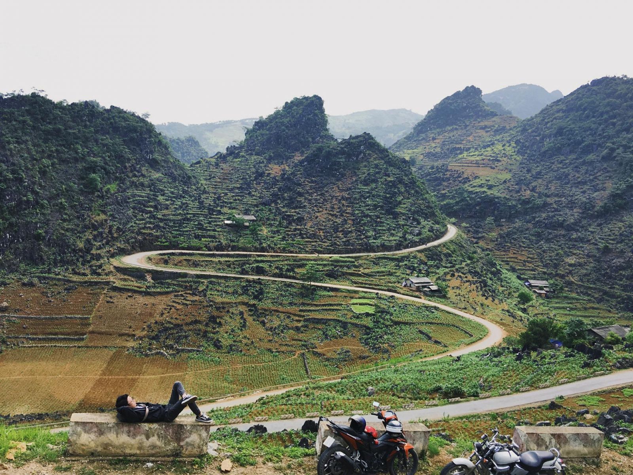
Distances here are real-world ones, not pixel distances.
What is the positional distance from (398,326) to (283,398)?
775 inches

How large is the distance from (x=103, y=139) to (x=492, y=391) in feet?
220

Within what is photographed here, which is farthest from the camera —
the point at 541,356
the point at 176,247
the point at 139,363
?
the point at 176,247

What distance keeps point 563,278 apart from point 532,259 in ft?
22.2

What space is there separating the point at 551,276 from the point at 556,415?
53.6m

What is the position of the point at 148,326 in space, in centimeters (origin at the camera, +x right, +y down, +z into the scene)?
(-1625, 863, 3697)

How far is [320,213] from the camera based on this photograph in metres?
65.8

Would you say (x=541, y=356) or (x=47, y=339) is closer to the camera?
(x=541, y=356)

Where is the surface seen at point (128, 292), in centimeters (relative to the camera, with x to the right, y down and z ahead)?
(-2026, 594, 4116)

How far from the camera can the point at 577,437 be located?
27.1 feet

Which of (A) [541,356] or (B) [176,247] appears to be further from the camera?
(B) [176,247]

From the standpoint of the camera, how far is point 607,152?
253 ft

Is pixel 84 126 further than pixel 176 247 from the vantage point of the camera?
Yes

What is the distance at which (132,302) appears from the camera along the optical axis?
1572 inches

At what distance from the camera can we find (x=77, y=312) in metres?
37.3

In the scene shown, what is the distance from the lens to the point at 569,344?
24234mm

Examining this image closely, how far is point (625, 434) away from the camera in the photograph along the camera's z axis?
35.4ft

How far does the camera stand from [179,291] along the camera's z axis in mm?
42719

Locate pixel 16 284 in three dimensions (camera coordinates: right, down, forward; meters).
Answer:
(-30.76, 4.85, 39.22)

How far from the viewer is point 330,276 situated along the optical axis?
48406mm

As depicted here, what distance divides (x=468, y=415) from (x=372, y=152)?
2683 inches

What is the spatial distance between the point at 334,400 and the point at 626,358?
15530 millimetres

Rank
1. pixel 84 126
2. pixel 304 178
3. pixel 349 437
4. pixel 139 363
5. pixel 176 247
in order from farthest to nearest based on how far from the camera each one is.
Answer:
1. pixel 304 178
2. pixel 84 126
3. pixel 176 247
4. pixel 139 363
5. pixel 349 437
